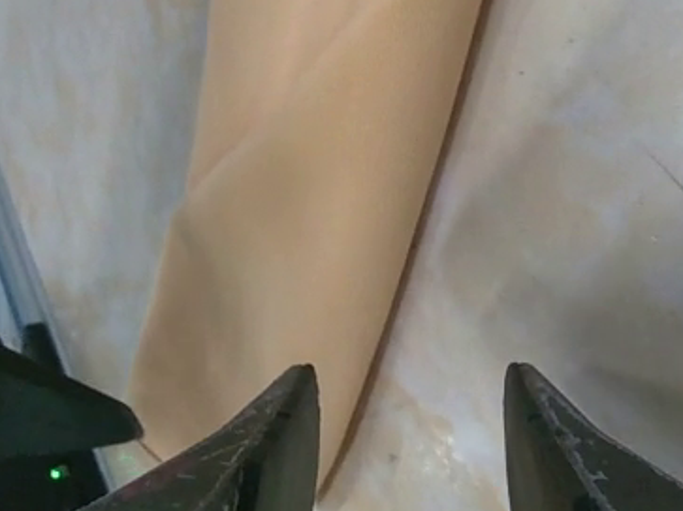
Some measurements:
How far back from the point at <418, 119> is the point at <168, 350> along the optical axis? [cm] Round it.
roughly 11 cm
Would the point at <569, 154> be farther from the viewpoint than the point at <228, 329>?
no
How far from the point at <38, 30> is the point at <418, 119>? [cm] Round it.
roughly 32 cm
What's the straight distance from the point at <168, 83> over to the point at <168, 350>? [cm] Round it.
roughly 9 cm
